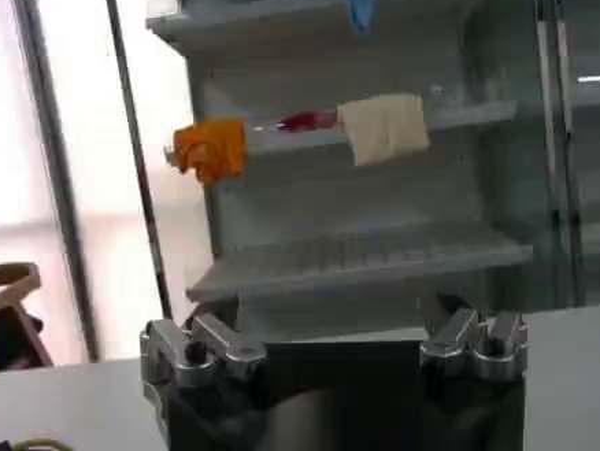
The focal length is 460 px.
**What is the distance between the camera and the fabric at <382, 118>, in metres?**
The depth is 1.124 metres.

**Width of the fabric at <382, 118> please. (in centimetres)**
18.9 centimetres, roughly.

